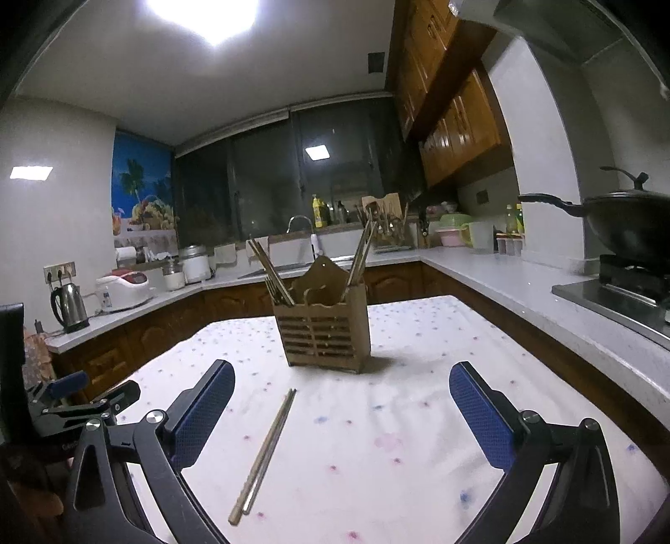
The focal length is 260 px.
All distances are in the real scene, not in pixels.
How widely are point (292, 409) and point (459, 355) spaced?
268mm

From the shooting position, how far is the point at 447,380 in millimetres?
319

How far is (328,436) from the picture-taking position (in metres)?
0.256

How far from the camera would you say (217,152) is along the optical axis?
2.095 metres

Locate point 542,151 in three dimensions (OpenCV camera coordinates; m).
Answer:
(0.636, -0.428, 0.541)

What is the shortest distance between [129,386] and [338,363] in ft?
1.017

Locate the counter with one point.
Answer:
(482, 272)

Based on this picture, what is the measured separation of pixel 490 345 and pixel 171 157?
3.004m

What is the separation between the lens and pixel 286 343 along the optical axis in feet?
1.444

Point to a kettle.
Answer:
(69, 308)

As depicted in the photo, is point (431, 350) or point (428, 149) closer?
point (431, 350)

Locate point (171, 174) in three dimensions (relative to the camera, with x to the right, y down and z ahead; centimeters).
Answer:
(-174.2, -116.2, 204.5)

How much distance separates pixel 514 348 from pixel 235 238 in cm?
233.2

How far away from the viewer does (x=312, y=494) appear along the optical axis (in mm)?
176

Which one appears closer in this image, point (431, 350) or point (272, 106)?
point (431, 350)

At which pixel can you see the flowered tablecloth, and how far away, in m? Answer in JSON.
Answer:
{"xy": [419, 377], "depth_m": 0.345}

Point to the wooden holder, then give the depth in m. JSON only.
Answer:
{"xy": [325, 331], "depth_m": 0.399}

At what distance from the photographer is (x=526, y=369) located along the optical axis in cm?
28.0

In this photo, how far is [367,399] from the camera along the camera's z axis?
319mm

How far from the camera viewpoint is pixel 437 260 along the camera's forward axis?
111.6 centimetres

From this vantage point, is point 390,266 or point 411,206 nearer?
point 390,266
